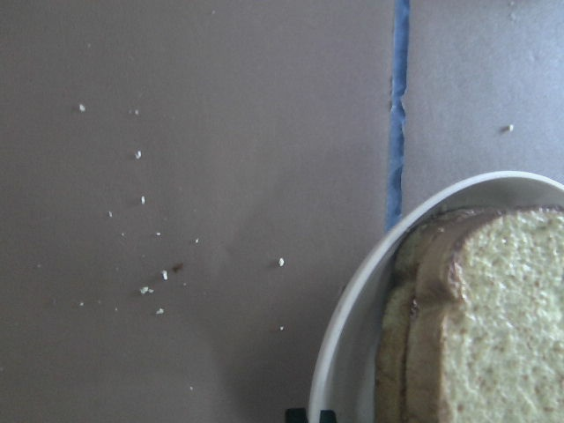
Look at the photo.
Give me the depth of the spot at (270, 130). [centimetres] Answer: 19.7
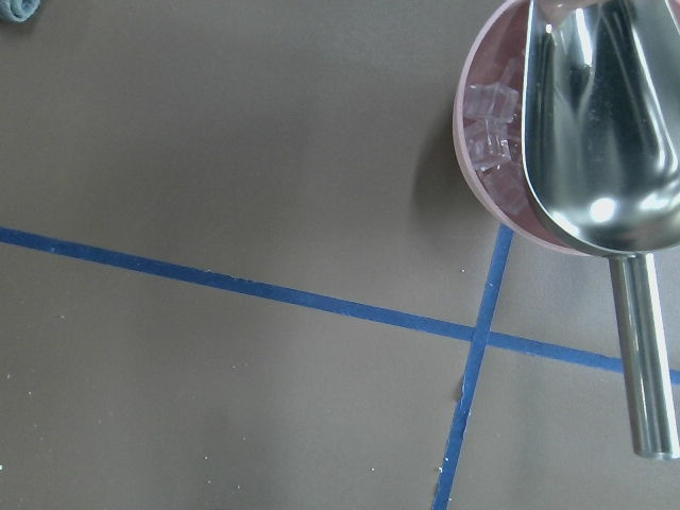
Give me the depth of the spot at (262, 413). [centimetres] Answer: 33.0
